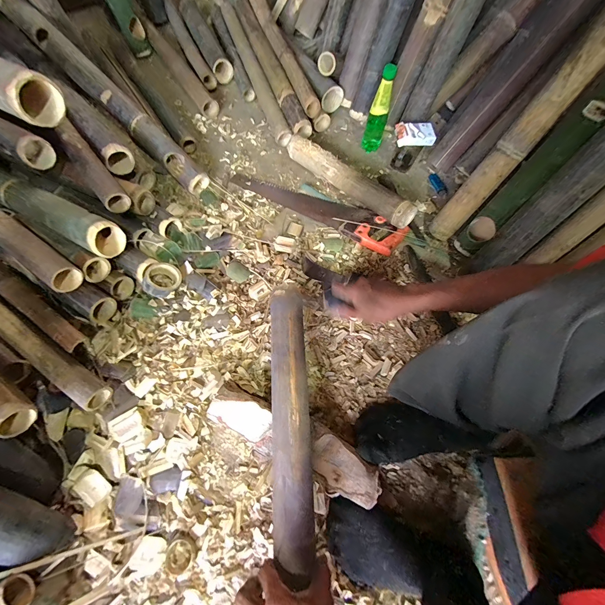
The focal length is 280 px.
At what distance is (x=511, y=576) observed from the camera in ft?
1.383

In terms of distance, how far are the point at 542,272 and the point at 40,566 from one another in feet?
2.736

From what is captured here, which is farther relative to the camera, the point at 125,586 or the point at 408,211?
the point at 408,211

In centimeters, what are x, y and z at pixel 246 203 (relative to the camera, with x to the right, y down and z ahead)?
(-15.5, -27.3, 76.5)

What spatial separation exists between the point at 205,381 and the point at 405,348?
435 mm

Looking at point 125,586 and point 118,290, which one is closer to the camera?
point 125,586

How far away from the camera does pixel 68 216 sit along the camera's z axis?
535mm

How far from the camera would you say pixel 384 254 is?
68.9 centimetres

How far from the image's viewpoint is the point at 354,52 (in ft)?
2.570

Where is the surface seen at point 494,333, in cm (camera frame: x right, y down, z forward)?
(18.5, 3.0, 26.7)

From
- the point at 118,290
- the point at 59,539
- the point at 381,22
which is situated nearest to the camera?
the point at 59,539

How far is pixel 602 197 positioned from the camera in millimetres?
449

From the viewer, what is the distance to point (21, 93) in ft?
1.208

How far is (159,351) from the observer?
0.593 meters

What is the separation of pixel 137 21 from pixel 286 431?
4.501 ft

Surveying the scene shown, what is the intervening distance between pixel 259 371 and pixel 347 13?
1088mm

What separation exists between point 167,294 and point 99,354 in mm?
180

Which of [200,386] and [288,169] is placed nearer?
[200,386]

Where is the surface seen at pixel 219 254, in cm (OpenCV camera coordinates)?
(-20.7, -11.9, 69.0)

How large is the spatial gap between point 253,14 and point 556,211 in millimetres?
1083

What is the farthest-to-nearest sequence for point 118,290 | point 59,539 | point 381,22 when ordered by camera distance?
point 381,22
point 118,290
point 59,539

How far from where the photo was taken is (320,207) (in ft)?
2.491

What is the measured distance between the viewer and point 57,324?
1.650 feet
